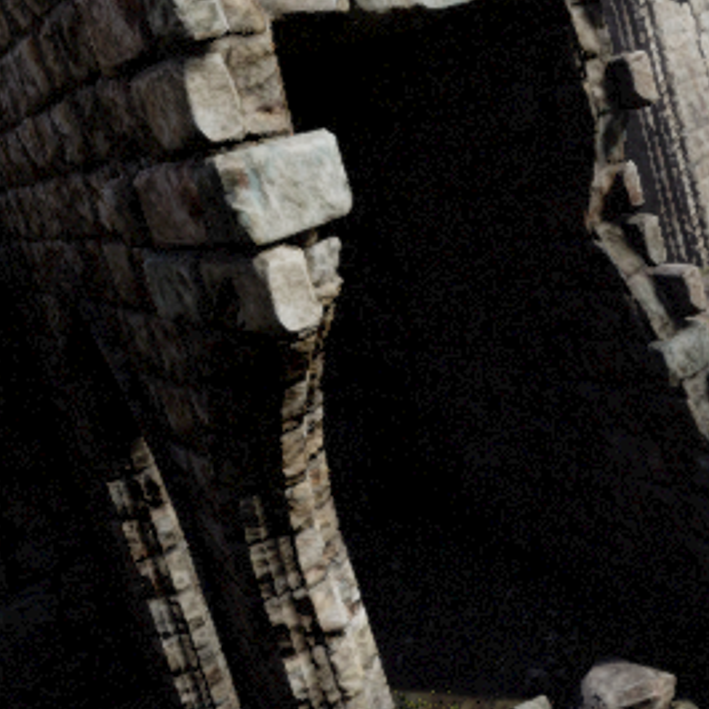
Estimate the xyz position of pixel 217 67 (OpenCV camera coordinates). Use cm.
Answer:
(-55, -115, 339)

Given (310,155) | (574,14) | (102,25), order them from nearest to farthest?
1. (310,155)
2. (102,25)
3. (574,14)

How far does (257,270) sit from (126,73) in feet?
4.00

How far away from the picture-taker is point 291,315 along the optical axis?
137 inches

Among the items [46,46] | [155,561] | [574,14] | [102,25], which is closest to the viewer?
[102,25]

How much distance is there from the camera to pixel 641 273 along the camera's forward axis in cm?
635

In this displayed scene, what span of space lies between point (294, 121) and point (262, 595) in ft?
20.0

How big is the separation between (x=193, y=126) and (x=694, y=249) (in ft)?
42.0

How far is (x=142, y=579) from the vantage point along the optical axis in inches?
303

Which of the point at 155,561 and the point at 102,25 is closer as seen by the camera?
the point at 102,25

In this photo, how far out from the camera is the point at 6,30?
17.7 feet

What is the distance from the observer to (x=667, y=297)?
20.8 ft

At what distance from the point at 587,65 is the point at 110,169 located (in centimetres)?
328

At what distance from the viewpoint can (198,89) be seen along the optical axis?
11.0 feet

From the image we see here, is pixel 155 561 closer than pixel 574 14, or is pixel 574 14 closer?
pixel 574 14

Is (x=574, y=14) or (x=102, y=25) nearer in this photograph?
(x=102, y=25)

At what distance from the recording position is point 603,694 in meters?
6.88

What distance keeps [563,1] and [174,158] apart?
130 inches

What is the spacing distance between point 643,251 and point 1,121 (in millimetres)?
4790

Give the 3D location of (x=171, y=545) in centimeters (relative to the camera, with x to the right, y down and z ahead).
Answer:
(-136, 139, 762)

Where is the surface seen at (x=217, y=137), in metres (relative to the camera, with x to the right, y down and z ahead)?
(-0.54, -0.88, 3.43)

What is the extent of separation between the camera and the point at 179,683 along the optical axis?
7.96 m

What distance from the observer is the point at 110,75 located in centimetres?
401
